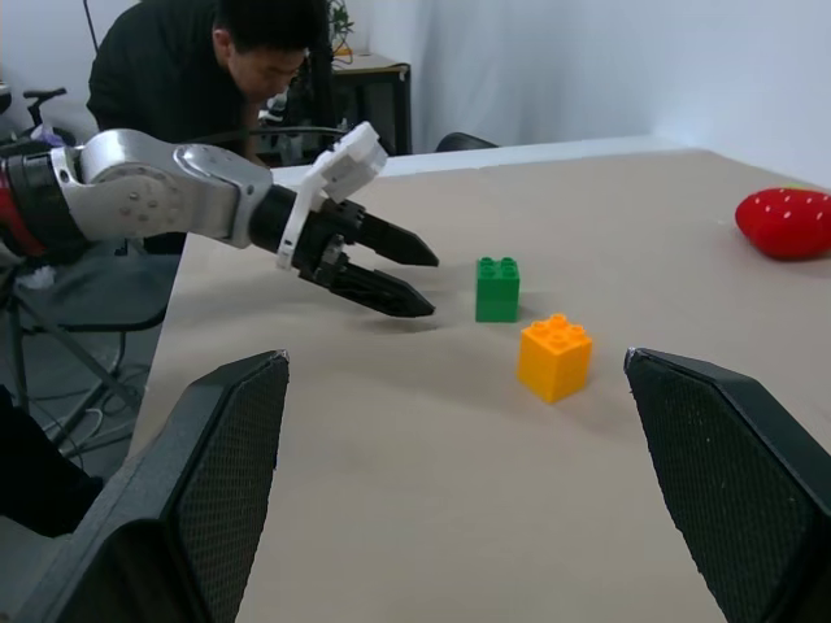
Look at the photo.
is the yellow-orange cube near (x=555, y=349) less than 3 cm across
1) No
2) Yes
=> 1) No
From what you can see, is the green cube near (x=497, y=284) too wide to fit between fingers opened to 6.1 cm?
1) Yes
2) No
=> 2) No
Assuming the camera doesn't move, which way should the yellow-orange cube near (x=555, y=349) be pushed sideways so it sits in the horizontal centre of the image?
1) right
2) left
=> 2) left
In the camera's frame, what displacement brings the green cube near (x=497, y=284) to where the yellow-orange cube near (x=555, y=349) is? Give left/right, up/down and forward/back.
1) right 1.9 cm / down 4.0 cm / back 7.4 cm
2) right 1.9 cm / up 4.0 cm / back 7.4 cm
=> 1) right 1.9 cm / down 4.0 cm / back 7.4 cm
